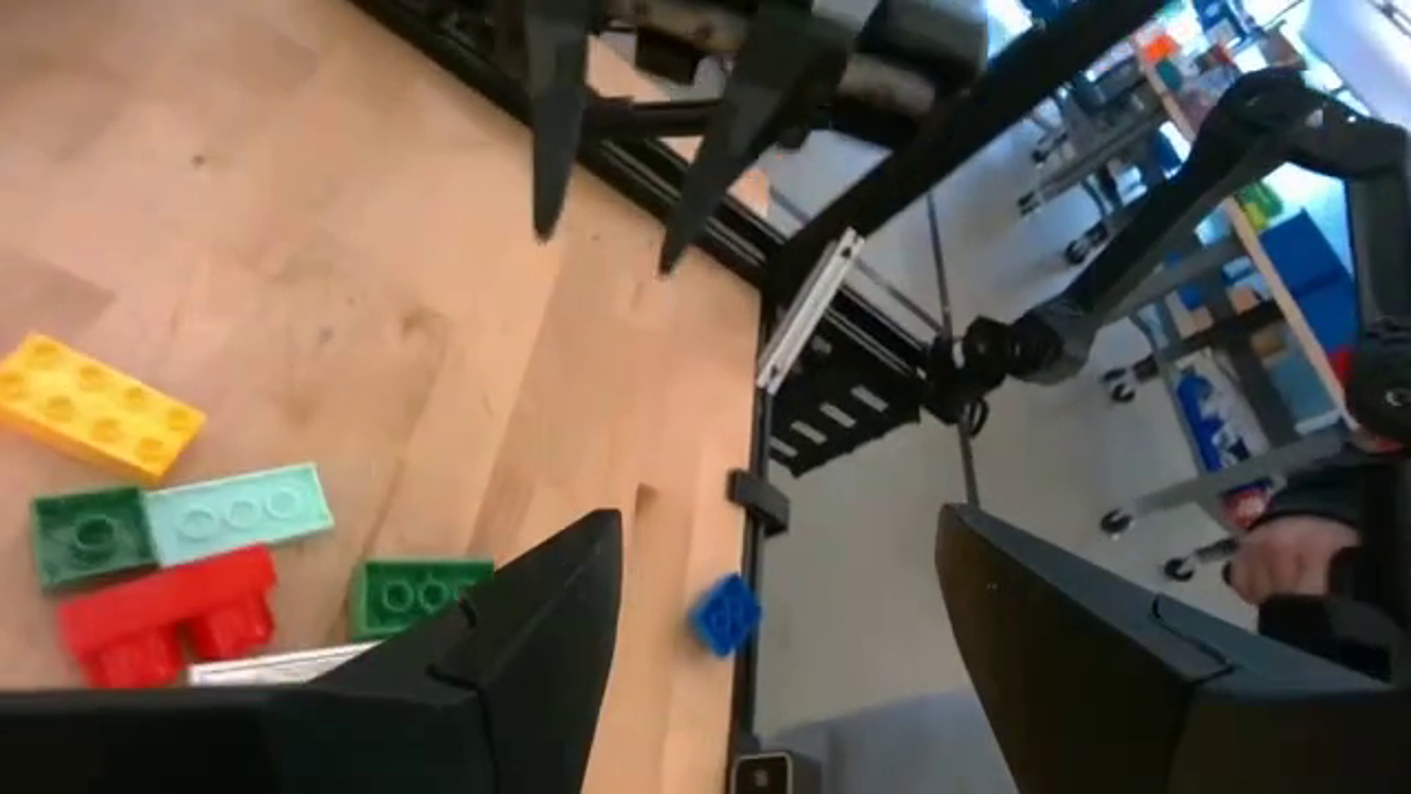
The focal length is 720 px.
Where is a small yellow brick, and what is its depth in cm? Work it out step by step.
Position in the image: (76, 404)
Edge pixels: (75, 453), (113, 368)
Apparent size = sqrt((113 - 75)^2 + (453 - 368)^2) = 93 px
Real size: about 3.5 cm
Distance = focal length * real size / apparent size = 720 * 3.5 / 93 = 27.1 cm
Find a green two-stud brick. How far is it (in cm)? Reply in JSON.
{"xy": [91, 530], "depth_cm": 26.0}
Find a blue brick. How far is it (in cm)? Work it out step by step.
Position in the image: (728, 614)
Edge pixels: (705, 593), (749, 636)
Apparent size = sqrt((749 - 705)^2 + (636 - 593)^2) = 62 px
Real size: about 3.7 cm
Distance = focal length * real size / apparent size = 720 * 3.7 / 62 = 43.0 cm
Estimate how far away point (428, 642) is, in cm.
6.5
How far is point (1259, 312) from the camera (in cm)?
327.6
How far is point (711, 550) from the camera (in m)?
0.479
